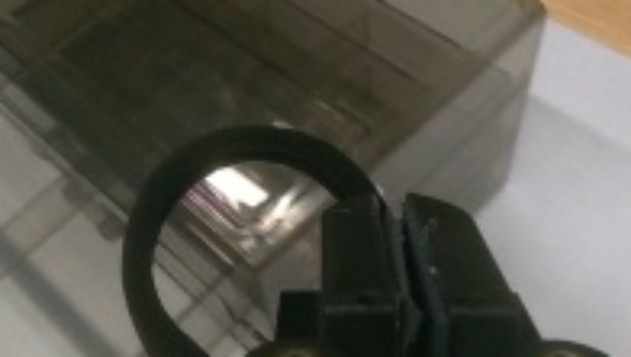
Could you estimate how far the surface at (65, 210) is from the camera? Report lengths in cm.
33.1 centimetres
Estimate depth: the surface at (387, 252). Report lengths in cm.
9.3 centimetres
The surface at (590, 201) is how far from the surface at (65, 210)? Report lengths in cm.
24.0 centimetres
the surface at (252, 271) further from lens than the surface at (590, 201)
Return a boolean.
False
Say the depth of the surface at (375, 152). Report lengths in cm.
20.3 centimetres
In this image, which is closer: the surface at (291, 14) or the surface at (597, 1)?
The surface at (291, 14)
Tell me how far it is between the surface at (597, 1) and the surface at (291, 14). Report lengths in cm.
18.7 centimetres
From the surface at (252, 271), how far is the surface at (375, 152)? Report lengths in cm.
4.9 centimetres
